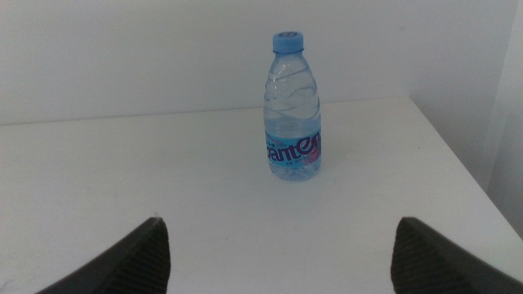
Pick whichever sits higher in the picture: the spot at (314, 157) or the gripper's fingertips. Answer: In the picture, the spot at (314, 157) appears higher than the gripper's fingertips.
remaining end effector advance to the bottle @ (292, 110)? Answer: 28.3 cm from the fingertips.
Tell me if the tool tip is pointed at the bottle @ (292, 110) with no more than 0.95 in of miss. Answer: no
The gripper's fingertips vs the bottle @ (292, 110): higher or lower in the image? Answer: In the image, the gripper's fingertips appear lower than the bottle @ (292, 110).
